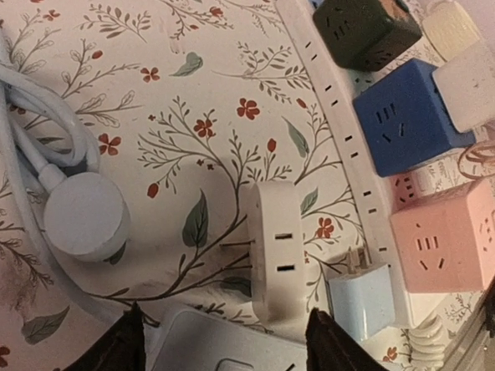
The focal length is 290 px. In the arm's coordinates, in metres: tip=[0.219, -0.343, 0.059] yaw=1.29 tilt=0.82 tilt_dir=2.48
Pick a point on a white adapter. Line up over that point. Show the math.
White adapter: pixel (274, 219)
Where the gripper would land: (205, 315)
Error right in the picture ≈ 0.020 m
Error up in the picture ≈ 0.040 m
Picture right, in the arm's axes = (cos(yaw), sin(yaw)) = (cos(1.29), sin(1.29)) = (0.277, 0.961)
Picture up, in the arm's axes = (-sin(yaw), cos(yaw)) = (-0.961, 0.277)
Move = error right · picture right + error up · picture up = 0.020 · (0.277, 0.961) + 0.040 · (-0.961, 0.277) = (-0.033, 0.030) m
Target = tip + move = (0.219, -0.343) + (-0.033, 0.030) = (0.186, -0.313) m
Length of the move = √((-0.033)² + 0.030²) = 0.045 m
Lined up already (within 0.02 m)? 0.045 ≥ 0.02, so no
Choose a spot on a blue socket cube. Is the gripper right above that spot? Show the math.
Blue socket cube: pixel (403, 114)
Where the gripper would land: (205, 315)
Error right in the picture ≈ 0.109 m
Error up in the picture ≈ 0.103 m
Picture right, in the arm's axes = (cos(yaw), sin(yaw)) = (cos(1.29), sin(1.29)) = (0.277, 0.961)
Picture up, in the arm's axes = (-sin(yaw), cos(yaw)) = (-0.961, 0.277)
Move = error right · picture right + error up · picture up = 0.109 · (0.277, 0.961) + 0.103 · (-0.961, 0.277) = (-0.069, 0.133) m
Target = tip + move = (0.219, -0.343) + (-0.069, 0.133) = (0.150, -0.210) m
Length of the move = √((-0.069)² + 0.133²) = 0.150 m
Lined up (within 0.02 m)? 0.150 ≥ 0.02, so no
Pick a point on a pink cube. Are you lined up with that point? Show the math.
Pink cube: pixel (446, 231)
Where the gripper would land: (205, 315)
Error right in the picture ≈ 0.130 m
Error up in the picture ≈ 0.032 m
Picture right, in the arm's axes = (cos(yaw), sin(yaw)) = (cos(1.29), sin(1.29)) = (0.277, 0.961)
Picture up, in the arm's axes = (-sin(yaw), cos(yaw)) = (-0.961, 0.277)
Move = error right · picture right + error up · picture up = 0.130 · (0.277, 0.961) + 0.032 · (-0.961, 0.277) = (0.005, 0.134) m
Target = tip + move = (0.219, -0.343) + (0.005, 0.134) = (0.224, -0.209) m
Length of the move = √(0.005² + 0.134²) = 0.134 m
Lined up (within 0.02 m)? 0.134 ≥ 0.02, so no
